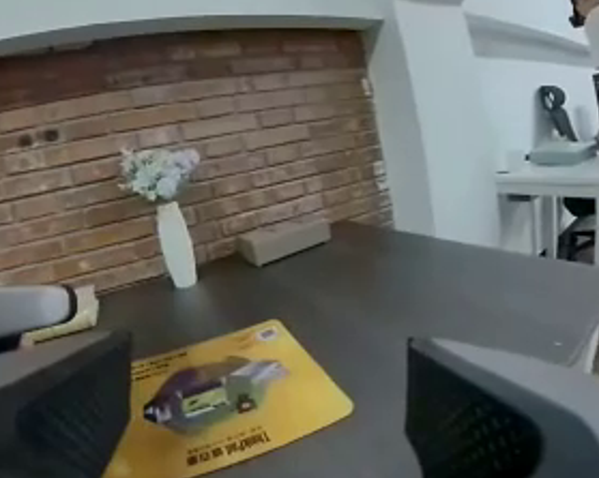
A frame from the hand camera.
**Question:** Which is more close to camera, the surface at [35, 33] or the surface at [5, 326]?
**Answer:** the surface at [5, 326]

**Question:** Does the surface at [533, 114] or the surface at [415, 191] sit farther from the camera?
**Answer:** the surface at [533, 114]

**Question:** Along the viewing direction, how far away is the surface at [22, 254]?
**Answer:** 679 millimetres

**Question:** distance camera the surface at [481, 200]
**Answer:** 1214 millimetres

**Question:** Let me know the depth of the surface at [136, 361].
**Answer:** 492 millimetres

